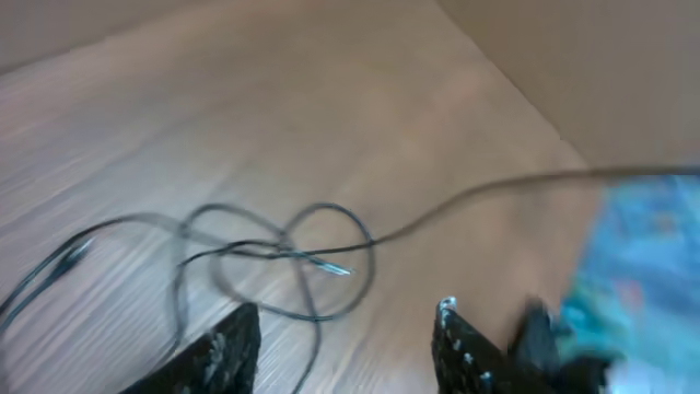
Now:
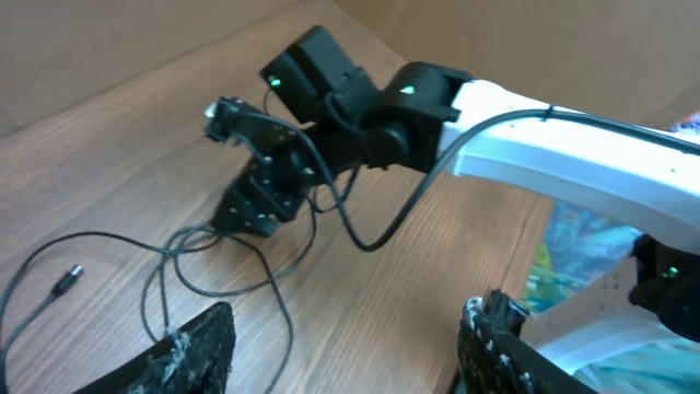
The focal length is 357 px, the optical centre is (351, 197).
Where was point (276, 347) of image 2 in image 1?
[301, 350]
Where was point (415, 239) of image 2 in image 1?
[454, 238]
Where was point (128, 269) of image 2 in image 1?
[143, 249]
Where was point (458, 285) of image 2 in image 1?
[495, 292]
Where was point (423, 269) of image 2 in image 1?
[460, 273]
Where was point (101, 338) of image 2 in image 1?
[110, 327]
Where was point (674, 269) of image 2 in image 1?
moved
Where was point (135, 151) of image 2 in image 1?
[154, 108]
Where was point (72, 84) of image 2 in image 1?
[84, 18]
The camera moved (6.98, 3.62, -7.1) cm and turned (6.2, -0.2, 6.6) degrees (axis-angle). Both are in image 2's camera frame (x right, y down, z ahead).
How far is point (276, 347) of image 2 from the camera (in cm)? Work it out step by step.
Match in image 1: (301, 350)
Lens distortion: small
Corrected for the turn = (301, 350) rotated by (-6.2, 0.2, -6.6) degrees = (321, 403)
Disparity in y = 403 - 347 = 56 px
Pixels from centre = 403 - 197 = 206 px
Depth = (focal length × move down - pixels from centre × move ahead) / disparity = (357 × 3.62 - 206 × (-7.1)) / 56 = (1292.34 - (-1462.6)) / 56 = 2754.94 / 56 = 49.2 cm
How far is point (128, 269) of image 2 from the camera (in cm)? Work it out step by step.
Match in image 1: (143, 249)
Lens distortion: small
Corrected for the turn = (143, 249) rotated by (-6.2, 0.2, -6.6) degrees = (149, 313)
Disparity in y = 313 - 269 = 44 px
Pixels from centre = 313 - 197 = 116 px
Depth = (focal length × move down - pixels from centre × move ahead) / disparity = (357 × 3.62 - 116 × (-7.1)) / 44 = (1292.34 - (-823.6)) / 44 = 2115.94 / 44 = 48.1 cm
